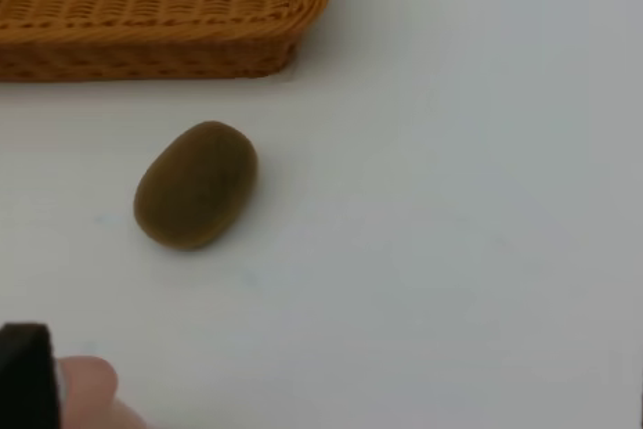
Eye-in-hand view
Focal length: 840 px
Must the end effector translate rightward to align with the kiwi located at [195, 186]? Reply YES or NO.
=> NO
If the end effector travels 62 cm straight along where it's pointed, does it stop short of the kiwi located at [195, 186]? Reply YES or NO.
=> NO
